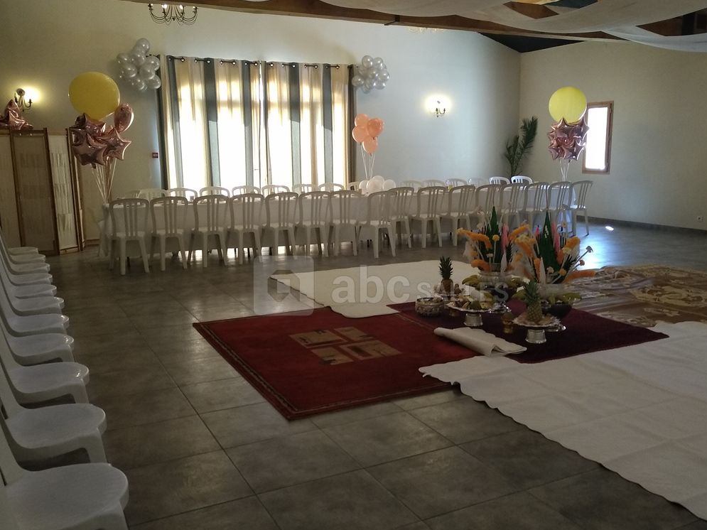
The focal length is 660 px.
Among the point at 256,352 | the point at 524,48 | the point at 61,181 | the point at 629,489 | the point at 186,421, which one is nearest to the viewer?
the point at 629,489

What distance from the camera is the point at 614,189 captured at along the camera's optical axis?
11.7 meters

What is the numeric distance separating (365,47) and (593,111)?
170 inches

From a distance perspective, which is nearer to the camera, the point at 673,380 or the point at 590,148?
the point at 673,380

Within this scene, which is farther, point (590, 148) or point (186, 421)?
point (590, 148)

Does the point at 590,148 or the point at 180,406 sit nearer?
the point at 180,406

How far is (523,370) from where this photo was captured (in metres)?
3.95

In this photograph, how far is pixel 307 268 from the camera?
25.2 feet

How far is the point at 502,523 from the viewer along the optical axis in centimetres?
240

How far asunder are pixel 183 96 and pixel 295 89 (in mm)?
1902

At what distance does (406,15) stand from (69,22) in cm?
552

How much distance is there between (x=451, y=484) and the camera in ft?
8.85

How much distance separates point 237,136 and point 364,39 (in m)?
2.97

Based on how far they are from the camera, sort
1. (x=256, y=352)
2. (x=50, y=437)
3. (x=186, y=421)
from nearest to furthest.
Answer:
1. (x=50, y=437)
2. (x=186, y=421)
3. (x=256, y=352)

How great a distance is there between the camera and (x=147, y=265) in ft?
25.2

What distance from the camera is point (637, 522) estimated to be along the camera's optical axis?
2.39 meters

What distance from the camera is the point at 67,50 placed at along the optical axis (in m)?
9.88

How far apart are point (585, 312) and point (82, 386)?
3985mm

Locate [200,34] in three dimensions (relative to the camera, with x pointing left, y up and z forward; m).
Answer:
(2.43, 3.66, 10.75)

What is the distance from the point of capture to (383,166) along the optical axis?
12.6m

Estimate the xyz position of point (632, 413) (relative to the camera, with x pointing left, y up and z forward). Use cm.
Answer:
(-142, -76, 328)

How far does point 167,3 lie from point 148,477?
513cm

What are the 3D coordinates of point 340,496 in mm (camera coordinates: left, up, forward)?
(51, -930, 2629)
